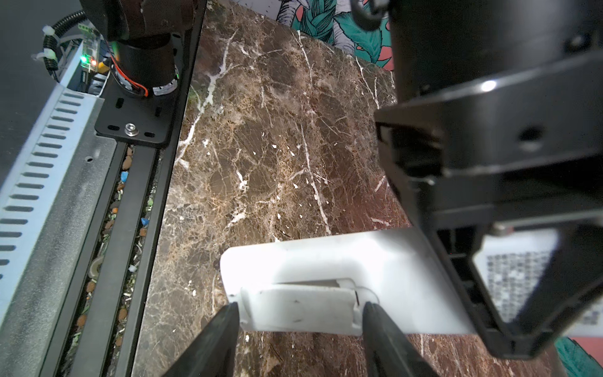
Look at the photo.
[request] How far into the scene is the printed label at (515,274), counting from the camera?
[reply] 7.9 centimeters
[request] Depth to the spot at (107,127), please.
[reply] 24.2 centimeters
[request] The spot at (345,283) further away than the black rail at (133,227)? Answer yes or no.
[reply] no
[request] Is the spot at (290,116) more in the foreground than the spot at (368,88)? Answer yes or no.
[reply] yes
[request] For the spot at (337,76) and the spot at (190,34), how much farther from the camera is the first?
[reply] 12.6 centimeters
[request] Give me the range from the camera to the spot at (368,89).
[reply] 51.2 centimeters
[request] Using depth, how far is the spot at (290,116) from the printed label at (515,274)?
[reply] 34.9 centimeters
